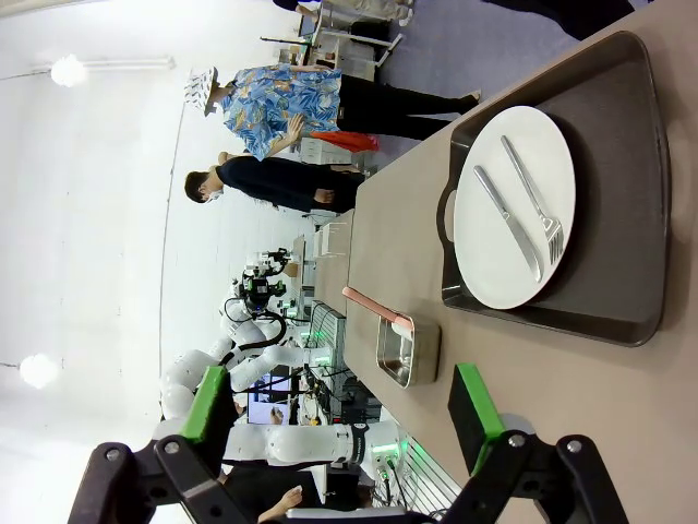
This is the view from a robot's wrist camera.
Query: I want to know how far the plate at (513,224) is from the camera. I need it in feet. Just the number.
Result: 1.5
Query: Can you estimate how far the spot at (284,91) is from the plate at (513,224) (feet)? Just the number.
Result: 5.7
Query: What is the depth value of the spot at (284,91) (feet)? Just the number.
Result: 6.1
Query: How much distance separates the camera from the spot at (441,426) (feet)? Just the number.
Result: 2.0
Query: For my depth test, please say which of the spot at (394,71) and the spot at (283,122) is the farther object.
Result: spot at (394,71)
